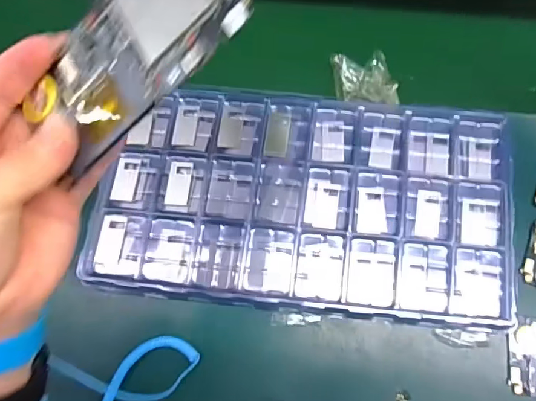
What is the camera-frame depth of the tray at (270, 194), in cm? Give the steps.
Opposite edges: (101, 182), (512, 227)
Actual size parallel to the image plane ≈ 39.2 cm
Size in pixels = sqrt((512 - 101)^2 + (227 - 182)^2) = 413 px
Focal length ≈ 440 px
Distance = focal length * actual size / size in pixels = 440 * 39.2 / 413 = 41.8 cm
